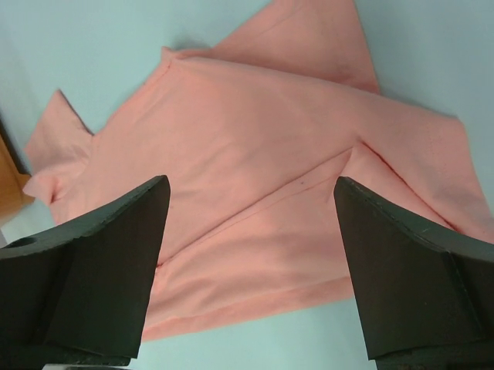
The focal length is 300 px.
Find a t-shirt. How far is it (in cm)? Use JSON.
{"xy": [252, 122], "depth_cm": 28.9}
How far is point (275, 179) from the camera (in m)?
0.293
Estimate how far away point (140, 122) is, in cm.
36.1
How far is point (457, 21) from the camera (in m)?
0.200
